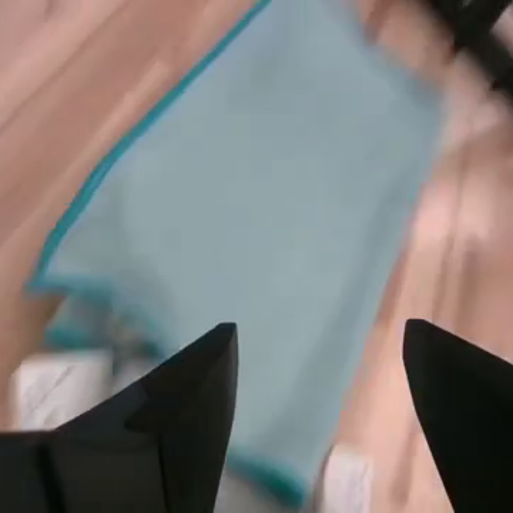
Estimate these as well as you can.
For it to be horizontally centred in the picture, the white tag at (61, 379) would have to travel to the right.
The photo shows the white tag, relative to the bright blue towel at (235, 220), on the left.
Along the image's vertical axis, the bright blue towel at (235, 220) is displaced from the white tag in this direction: up.
